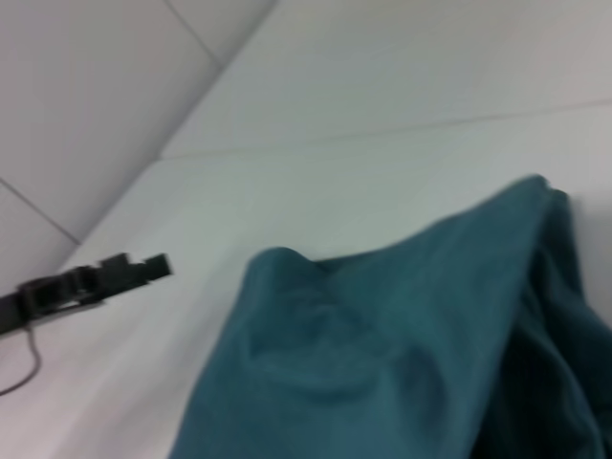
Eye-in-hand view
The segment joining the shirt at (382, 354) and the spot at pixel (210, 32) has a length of 0.824 m.
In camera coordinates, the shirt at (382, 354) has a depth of 0.353 m.
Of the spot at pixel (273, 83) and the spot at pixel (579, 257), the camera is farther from the spot at pixel (273, 83).
